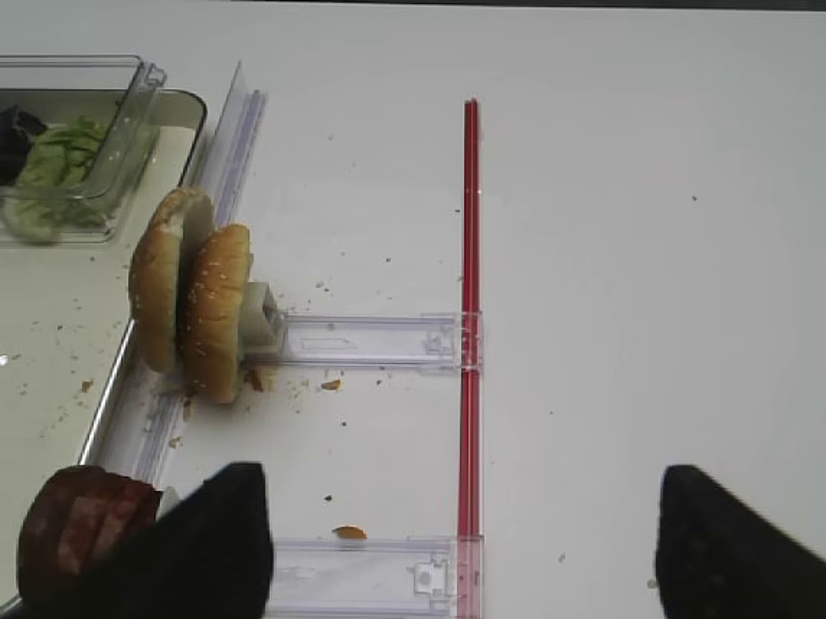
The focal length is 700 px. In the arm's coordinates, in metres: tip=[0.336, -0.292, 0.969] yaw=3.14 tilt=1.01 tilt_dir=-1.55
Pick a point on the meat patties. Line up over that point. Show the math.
Meat patties: pixel (80, 526)
Where the gripper would land: below the image
Offset right in the image: about -0.153 m
Offset up in the image: about 0.056 m
Image right, in the arm's axes = (cos(yaw), sin(yaw)) = (cos(3.14), sin(3.14)) = (-1.000, 0.002)
Image up, in the arm's axes = (-sin(yaw), cos(yaw)) = (-0.002, -1.000)
Move = offset right * image right + offset up * image up = -0.153 * (-1.000, 0.002) + 0.056 * (-0.002, -1.000) = (0.153, -0.056) m
Goal = tip + move = (0.336, -0.292) + (0.153, -0.056) = (0.489, -0.348) m
Distance to move = sqrt(0.153^2 + (-0.056)^2) = 0.163 m
Already lined up (within 0.02 m)? 0.163 >= 0.02, so no
